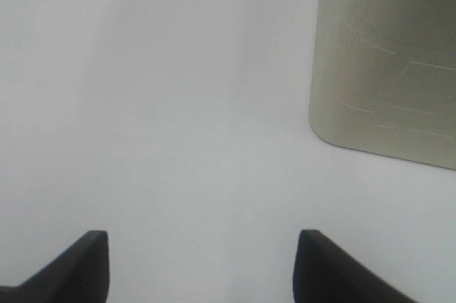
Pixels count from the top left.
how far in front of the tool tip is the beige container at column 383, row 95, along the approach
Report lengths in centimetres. 20.3 centimetres forward.
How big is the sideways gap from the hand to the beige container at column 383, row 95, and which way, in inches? From here, 5.7 inches right.
